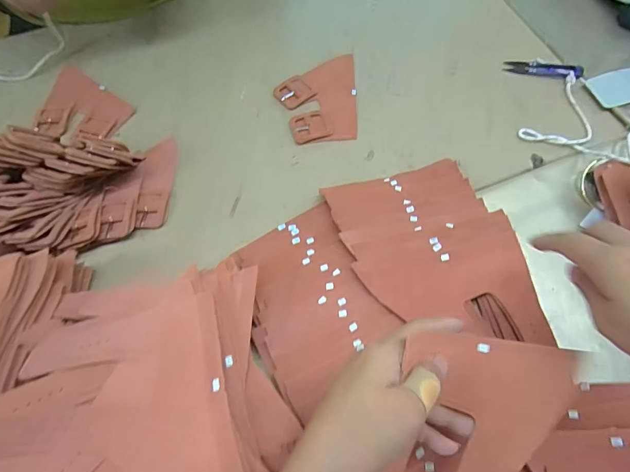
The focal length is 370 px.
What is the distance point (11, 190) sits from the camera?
1.298 ft

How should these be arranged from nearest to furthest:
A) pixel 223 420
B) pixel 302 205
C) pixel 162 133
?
1. pixel 223 420
2. pixel 302 205
3. pixel 162 133

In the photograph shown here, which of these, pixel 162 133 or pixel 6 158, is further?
pixel 162 133

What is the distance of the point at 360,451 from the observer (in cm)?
20.7

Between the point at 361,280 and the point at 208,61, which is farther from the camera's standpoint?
the point at 208,61

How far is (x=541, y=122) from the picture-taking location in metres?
0.47

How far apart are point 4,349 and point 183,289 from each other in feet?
0.45

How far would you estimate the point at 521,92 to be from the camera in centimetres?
49.5

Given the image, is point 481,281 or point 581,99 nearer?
point 481,281

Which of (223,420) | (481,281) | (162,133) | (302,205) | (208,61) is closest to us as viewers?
(223,420)

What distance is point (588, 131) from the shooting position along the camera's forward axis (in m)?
0.45

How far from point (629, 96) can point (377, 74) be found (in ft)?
1.08

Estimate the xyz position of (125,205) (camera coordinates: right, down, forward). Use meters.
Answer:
(-0.217, -0.035, 0.432)

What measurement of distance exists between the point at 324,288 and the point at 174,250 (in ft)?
0.59

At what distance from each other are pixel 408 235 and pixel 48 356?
34.2 cm

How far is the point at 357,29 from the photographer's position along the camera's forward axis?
0.57 meters

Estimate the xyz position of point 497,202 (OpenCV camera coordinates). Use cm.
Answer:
(21.3, -3.9, 42.7)

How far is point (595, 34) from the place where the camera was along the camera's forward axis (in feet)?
1.73

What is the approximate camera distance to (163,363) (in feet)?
0.95

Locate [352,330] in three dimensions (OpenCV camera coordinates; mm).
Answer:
(36, 89, 347)

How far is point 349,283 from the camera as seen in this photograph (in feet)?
1.22

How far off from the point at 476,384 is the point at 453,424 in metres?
0.03

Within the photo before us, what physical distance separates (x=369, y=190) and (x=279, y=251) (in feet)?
0.41
